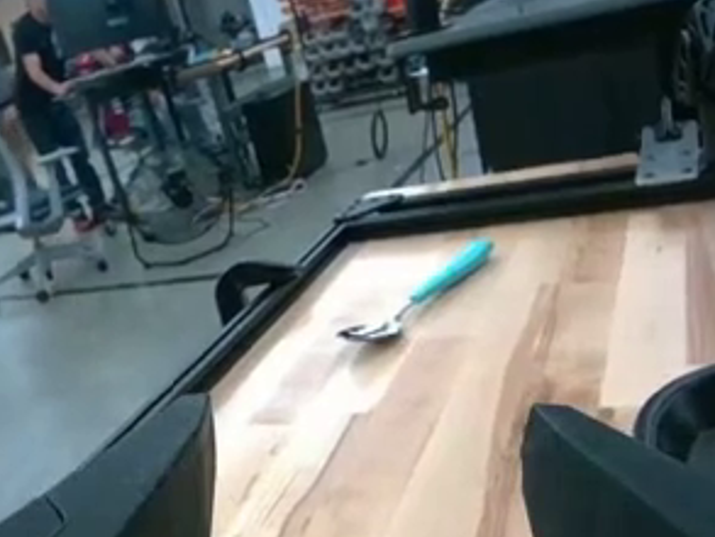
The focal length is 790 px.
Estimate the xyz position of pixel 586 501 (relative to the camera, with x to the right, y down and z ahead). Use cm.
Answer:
(2.4, 2.5, 8.6)

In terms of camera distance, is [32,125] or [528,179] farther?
[32,125]

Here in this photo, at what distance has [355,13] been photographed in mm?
5017

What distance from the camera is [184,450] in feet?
0.28

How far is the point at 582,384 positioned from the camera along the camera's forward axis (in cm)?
46.9

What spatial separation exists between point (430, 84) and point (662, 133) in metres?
0.47

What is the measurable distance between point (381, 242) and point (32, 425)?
6.875 ft

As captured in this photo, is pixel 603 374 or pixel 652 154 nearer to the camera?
pixel 603 374

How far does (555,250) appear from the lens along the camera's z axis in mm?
673

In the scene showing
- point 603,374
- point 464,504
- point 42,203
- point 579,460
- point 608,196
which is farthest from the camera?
point 42,203

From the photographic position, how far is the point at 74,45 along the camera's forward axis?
3574mm

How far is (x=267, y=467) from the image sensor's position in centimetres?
46.3

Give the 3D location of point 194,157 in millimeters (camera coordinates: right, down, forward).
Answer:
(-882, -591, 4186)

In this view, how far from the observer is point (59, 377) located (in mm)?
2840

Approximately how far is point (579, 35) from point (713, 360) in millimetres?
688

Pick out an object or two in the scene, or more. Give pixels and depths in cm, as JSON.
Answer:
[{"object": "spoon", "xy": [418, 296], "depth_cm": 62.8}]

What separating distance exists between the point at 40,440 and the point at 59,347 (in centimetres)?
78.2

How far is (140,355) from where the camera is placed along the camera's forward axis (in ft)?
9.38
